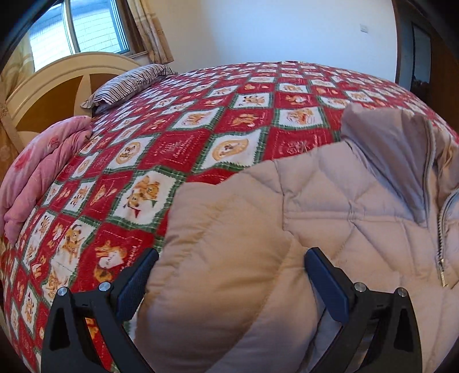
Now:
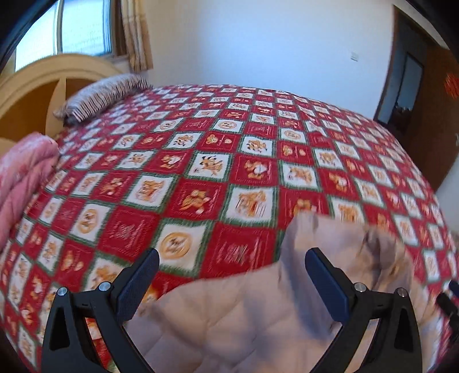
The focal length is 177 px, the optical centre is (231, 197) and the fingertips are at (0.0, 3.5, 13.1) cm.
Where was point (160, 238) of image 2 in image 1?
[212, 147]
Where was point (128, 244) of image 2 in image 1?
[176, 152]
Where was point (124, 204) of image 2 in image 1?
[169, 130]
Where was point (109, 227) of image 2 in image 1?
[153, 149]
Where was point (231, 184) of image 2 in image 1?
[277, 108]
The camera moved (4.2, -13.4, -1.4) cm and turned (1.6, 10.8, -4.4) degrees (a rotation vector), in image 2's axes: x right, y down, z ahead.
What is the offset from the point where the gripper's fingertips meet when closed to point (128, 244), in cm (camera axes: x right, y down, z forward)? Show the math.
In image 1: (176, 152)
Lens distortion: too large to triangulate
Depth by eye ≈ 23.4 cm
Right of the camera ≈ -15.8 cm
Down from the camera ≈ 7.2 cm
From the fingertips = (right, down, depth) - fingertips = (-15.8, 7.2, 23.4) - (0.0, 3.5, 13.1) = (-15.8, 3.7, 10.3) cm
If I closed now, would that point be between the fingertips? no
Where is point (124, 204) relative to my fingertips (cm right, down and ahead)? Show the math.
In image 1: (169, 130)
Lens distortion: too large to triangulate
Depth by eye ≈ 28.1 cm
Right of the camera ≈ -19.5 cm
Down from the camera ≈ 1.2 cm
From the fingertips = (right, down, depth) - fingertips = (-19.5, 1.2, 28.1) - (0.0, 3.5, 13.1) = (-19.5, -2.3, 15.0) cm
If I closed now, would that point be between the fingertips? no
